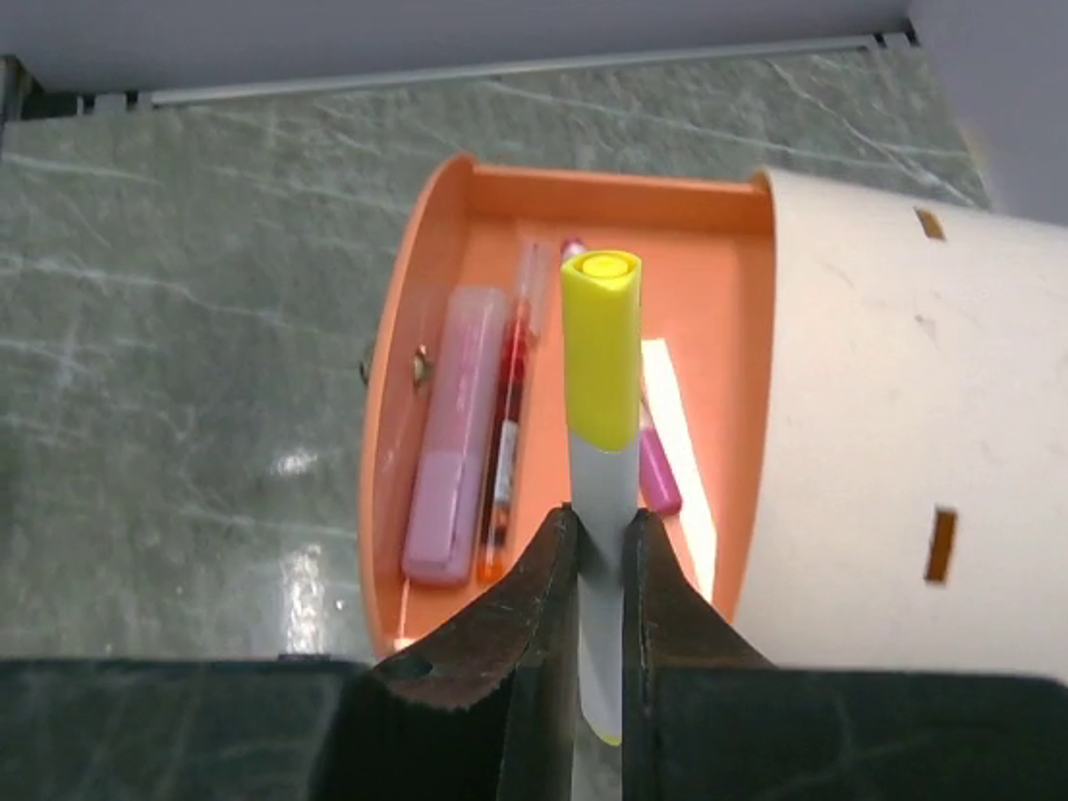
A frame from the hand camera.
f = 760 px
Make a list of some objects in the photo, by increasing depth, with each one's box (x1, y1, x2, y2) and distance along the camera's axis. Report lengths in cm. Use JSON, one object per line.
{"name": "pink eraser", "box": [402, 286, 510, 587], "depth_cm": 25.6}
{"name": "purple pen", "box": [639, 400, 682, 515], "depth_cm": 27.4}
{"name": "white strip", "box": [641, 340, 717, 602], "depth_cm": 29.1}
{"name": "red pen", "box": [475, 241, 548, 583], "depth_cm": 30.2}

